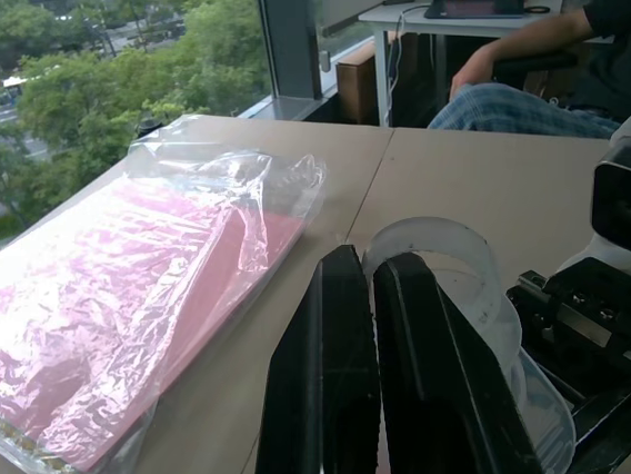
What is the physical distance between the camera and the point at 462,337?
0.066 m

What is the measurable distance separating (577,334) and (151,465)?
27.6 cm

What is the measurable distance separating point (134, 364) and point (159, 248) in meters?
0.151

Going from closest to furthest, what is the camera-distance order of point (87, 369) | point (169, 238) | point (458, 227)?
point (458, 227), point (87, 369), point (169, 238)

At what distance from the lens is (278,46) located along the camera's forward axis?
1.072 meters

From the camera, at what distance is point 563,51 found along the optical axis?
2.908 ft

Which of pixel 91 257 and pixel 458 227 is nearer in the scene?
pixel 458 227

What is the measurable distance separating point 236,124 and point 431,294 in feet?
2.384

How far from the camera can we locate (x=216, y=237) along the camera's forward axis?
471 millimetres

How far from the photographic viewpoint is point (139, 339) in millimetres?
373

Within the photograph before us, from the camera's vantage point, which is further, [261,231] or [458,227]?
[261,231]

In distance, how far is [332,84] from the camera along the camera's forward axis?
1.164 meters

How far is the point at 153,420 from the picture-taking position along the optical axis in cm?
32.5

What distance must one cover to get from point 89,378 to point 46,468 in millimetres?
68

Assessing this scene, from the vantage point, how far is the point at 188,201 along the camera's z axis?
0.542m

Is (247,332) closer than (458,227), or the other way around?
(458,227)

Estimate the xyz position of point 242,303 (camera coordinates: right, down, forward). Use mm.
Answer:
(-63, 59, 398)

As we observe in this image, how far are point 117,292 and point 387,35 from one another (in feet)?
3.152

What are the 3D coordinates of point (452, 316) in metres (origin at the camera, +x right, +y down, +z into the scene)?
(0.022, 0.013, 0.070)

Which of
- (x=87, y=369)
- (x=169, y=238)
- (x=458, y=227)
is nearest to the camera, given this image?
(x=458, y=227)

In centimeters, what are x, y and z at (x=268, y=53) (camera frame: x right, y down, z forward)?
(-11.3, -45.5, 108.8)

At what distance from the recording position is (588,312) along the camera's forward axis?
150 millimetres

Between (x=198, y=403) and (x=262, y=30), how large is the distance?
0.959 metres
